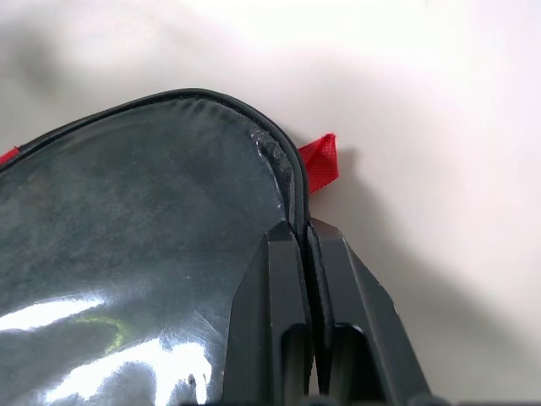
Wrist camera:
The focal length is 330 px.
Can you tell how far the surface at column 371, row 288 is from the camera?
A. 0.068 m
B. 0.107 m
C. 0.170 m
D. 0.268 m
A.
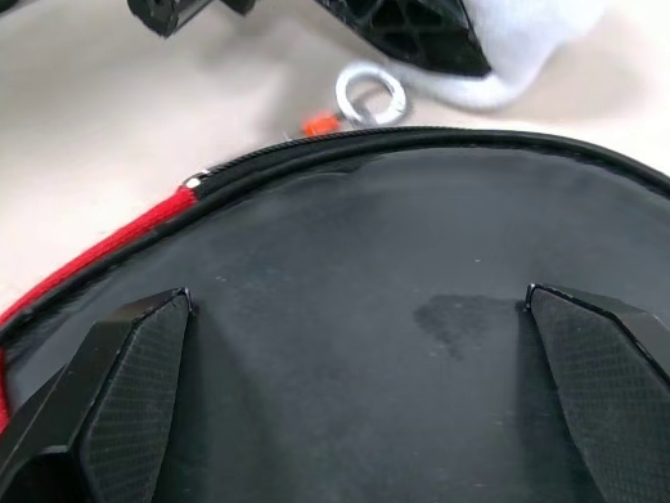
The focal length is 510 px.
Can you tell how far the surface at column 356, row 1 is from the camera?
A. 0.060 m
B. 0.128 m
B.
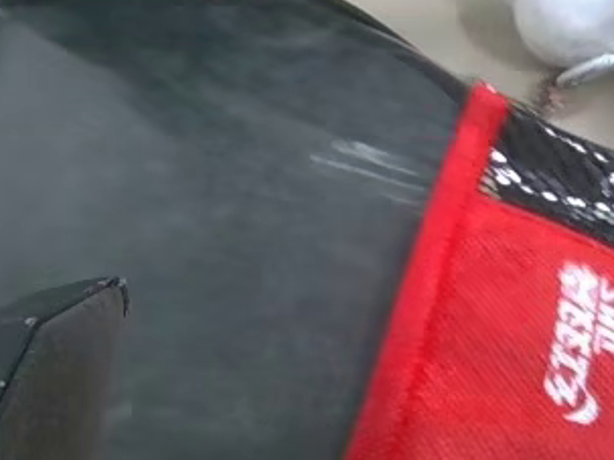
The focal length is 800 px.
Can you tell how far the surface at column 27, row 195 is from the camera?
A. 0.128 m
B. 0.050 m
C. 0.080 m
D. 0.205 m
D.
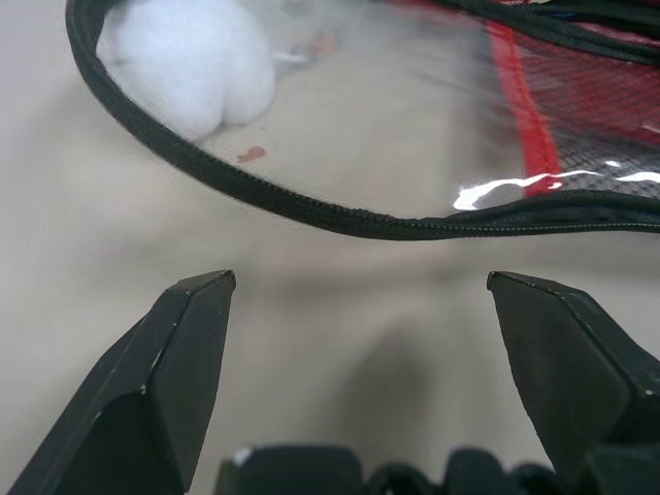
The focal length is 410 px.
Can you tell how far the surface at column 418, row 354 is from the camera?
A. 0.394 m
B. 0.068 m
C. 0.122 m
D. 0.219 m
C.
